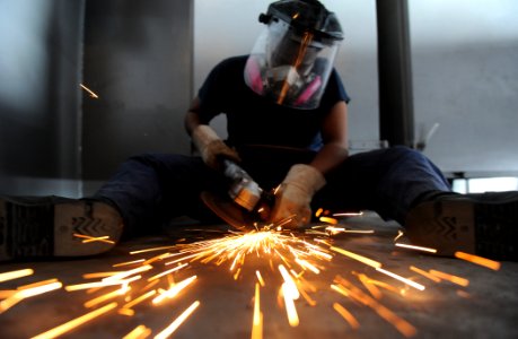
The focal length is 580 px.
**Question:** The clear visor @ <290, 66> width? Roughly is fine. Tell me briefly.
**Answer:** The clear visor @ <290, 66> measures 0.2 m across.

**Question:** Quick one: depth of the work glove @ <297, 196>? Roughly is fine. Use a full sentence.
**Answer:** Measured from the camera, the work glove @ <297, 196> is 1.6 m away.

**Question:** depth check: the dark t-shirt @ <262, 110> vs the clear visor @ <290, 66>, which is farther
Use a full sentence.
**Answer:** Seen from the camera, of the dark t-shirt @ <262, 110> and the clear visor @ <290, 66> the further one is the dark t-shirt.

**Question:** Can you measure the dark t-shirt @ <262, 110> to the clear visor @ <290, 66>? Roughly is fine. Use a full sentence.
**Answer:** The Euclidean distance from the dark t-shirt @ <262, 110> to the clear visor @ <290, 66> measures 0.3 m.

